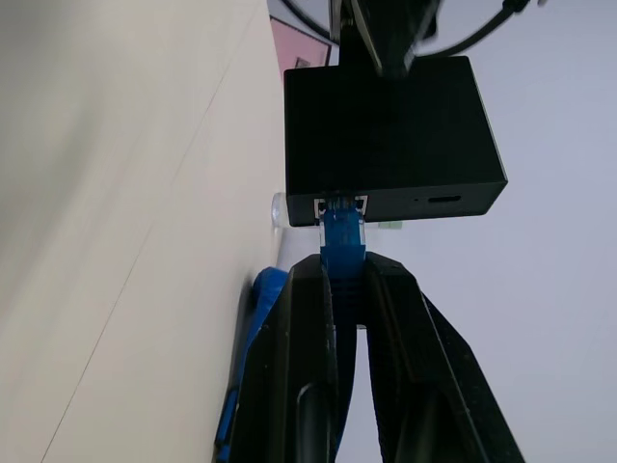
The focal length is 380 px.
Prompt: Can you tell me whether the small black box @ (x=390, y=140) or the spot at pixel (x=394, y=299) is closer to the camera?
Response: spot at pixel (x=394, y=299)

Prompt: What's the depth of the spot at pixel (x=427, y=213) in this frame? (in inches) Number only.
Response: 4.3

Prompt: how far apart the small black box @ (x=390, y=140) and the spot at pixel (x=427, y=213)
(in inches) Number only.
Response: 0.9

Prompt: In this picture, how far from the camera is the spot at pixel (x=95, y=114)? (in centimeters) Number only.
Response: 19.3

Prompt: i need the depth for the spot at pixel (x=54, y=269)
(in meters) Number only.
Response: 0.170

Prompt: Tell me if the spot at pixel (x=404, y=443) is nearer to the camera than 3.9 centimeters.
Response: No

